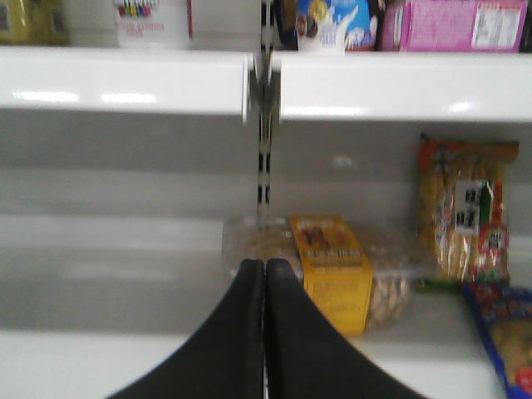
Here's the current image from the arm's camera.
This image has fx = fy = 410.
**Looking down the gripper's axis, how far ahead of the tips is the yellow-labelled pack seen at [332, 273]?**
approx. 261 millimeters

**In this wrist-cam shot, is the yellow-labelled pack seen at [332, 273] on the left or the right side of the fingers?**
right

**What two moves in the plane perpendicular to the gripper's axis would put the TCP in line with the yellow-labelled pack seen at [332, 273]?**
right 71 millimeters, then down 165 millimeters

